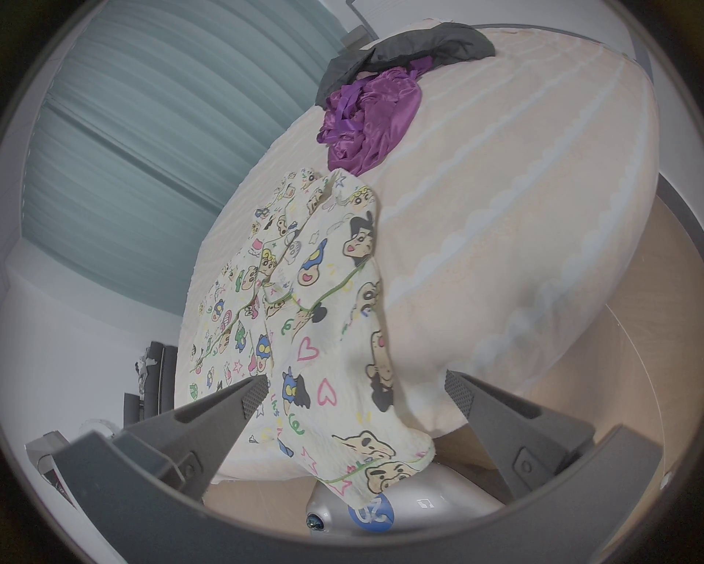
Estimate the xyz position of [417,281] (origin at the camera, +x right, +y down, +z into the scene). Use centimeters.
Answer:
(5.3, 0.0, 15.0)

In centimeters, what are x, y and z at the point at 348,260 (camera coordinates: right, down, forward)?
(-0.3, -2.1, 18.5)

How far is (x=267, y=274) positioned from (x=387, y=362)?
0.237 m

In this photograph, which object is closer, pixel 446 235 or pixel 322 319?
pixel 446 235

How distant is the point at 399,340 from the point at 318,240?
0.568 feet

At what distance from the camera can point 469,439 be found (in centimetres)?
9.4

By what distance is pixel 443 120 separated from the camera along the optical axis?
0.661ft

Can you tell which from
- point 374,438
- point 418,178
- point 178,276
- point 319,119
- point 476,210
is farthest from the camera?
point 178,276

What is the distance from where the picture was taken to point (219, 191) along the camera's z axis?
127.1cm

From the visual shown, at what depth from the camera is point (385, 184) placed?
21.6 centimetres

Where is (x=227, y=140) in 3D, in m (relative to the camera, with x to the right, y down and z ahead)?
(-0.922, -1.045, 1.038)

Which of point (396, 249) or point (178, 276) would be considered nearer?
point (396, 249)

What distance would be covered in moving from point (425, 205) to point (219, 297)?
0.494m

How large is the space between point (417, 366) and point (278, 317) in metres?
0.172

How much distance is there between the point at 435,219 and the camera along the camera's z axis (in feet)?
0.529

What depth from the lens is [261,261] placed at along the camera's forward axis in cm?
30.2

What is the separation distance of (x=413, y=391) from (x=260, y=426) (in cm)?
19.4

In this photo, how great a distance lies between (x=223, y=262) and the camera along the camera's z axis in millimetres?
547

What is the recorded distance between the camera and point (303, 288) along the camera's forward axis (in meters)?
0.199

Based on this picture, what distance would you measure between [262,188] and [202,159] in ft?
3.632

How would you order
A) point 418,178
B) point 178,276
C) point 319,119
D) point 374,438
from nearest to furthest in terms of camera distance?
point 374,438
point 418,178
point 319,119
point 178,276

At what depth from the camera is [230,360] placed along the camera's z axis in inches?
11.14
